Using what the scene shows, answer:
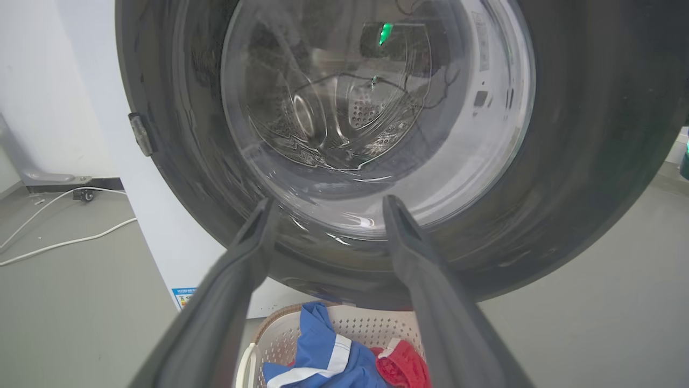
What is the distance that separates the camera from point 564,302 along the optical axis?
0.649 m

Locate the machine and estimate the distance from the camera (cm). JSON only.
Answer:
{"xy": [162, 237], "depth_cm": 40.0}

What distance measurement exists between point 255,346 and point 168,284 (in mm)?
199

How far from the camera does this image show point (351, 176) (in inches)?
17.06

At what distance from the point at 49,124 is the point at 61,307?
60.0cm

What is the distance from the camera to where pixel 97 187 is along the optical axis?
92.0 cm

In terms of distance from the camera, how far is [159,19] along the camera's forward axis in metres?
0.237

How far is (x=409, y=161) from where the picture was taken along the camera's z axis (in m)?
0.427

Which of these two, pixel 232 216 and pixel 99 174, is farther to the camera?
pixel 99 174

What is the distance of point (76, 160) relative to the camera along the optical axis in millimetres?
873

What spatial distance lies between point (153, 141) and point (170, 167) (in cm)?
3.7

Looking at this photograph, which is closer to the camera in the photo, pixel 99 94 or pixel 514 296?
pixel 99 94

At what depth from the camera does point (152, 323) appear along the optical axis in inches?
21.75

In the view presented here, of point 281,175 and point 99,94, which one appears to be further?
point 281,175

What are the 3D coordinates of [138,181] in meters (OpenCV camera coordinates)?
(-0.270, -0.006, 0.346)

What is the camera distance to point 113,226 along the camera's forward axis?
795 millimetres

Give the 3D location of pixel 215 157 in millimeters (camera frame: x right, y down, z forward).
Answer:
(-158, -36, 330)

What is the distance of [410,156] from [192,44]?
0.323m
